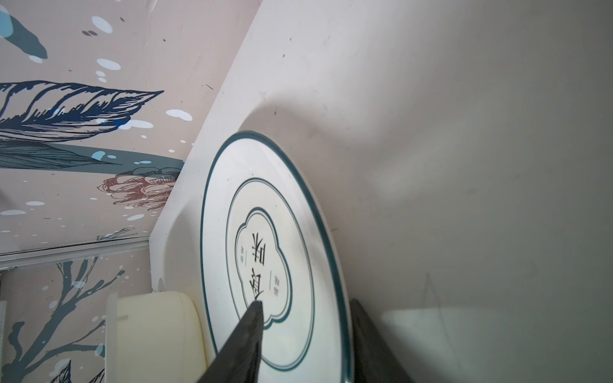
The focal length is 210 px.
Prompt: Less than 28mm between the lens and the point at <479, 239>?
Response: nope

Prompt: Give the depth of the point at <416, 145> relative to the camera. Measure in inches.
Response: approximately 2.9in

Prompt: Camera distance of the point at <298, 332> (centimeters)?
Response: approximately 11.7cm

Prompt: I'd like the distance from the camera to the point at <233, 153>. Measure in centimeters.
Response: approximately 15.3cm

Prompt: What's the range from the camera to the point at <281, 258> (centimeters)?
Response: approximately 12.8cm

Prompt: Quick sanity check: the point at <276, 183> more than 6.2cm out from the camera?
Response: yep

